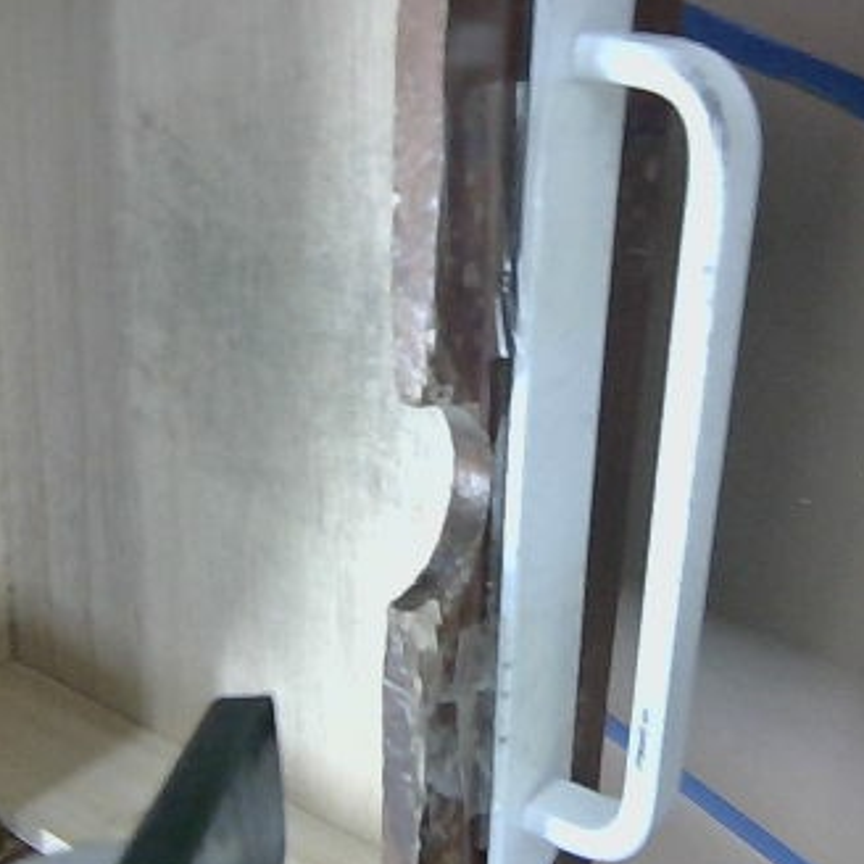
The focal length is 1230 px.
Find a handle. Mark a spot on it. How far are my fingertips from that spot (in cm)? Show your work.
Where the fingertips would meet: at (647, 708), depth ≈ 15.9 cm
Handle: at (586, 59), depth ≈ 20.1 cm
Ahead = object depth - fingertip depth = 20.1 - 15.9 = 4.2 cm
Right of the fingertips ≈ -0.7 cm
Down from the fingertips ≈ -9.6 cm
Total distance = √(ahead² + right² + down²) = √(4.2² + (-0.7)² + (-9.6)²) = 10.5 cm
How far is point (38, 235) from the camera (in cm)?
35.3
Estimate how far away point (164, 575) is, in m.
0.363
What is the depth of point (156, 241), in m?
0.325
